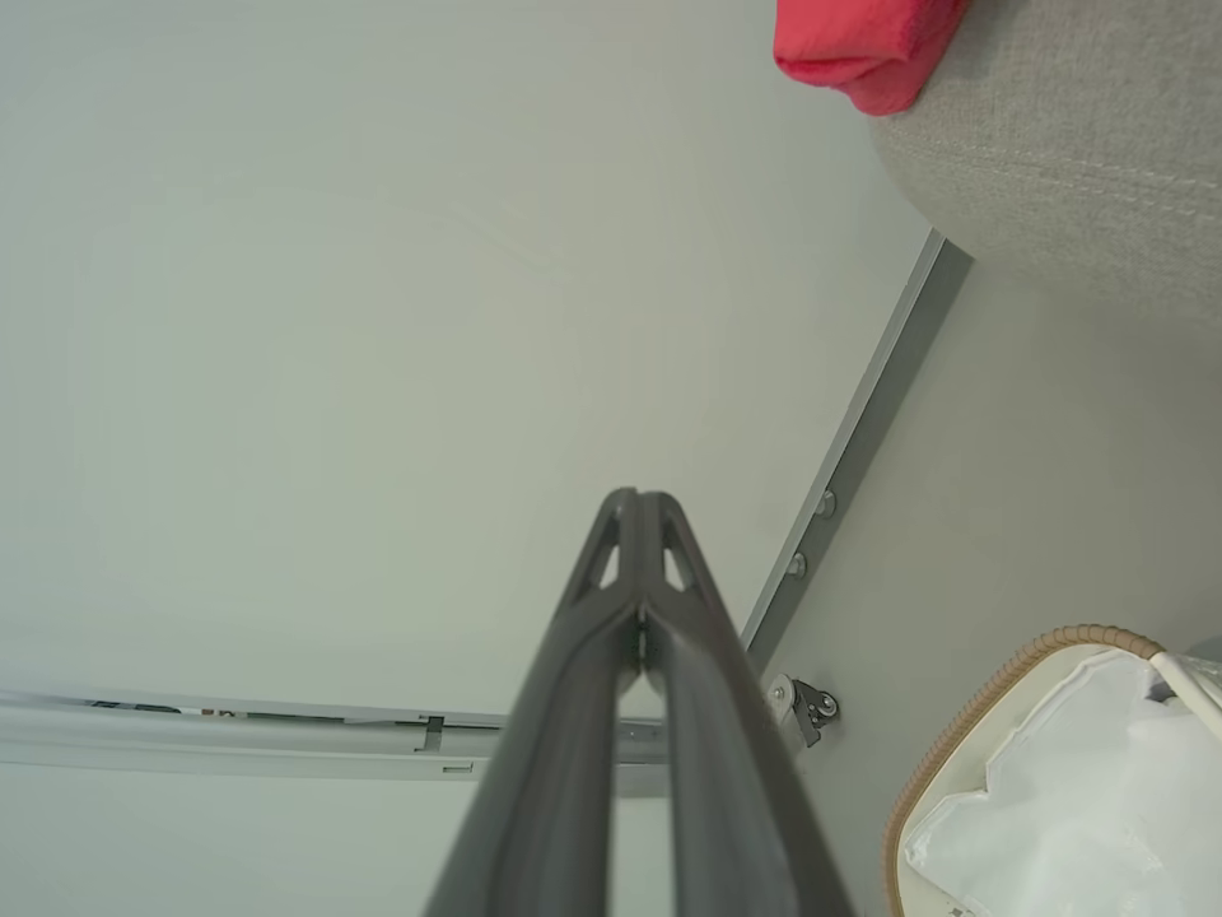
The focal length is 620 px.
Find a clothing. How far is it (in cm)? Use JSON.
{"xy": [862, 50], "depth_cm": 23.3}
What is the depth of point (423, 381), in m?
0.649
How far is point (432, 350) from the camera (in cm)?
63.5
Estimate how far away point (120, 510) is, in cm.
66.1
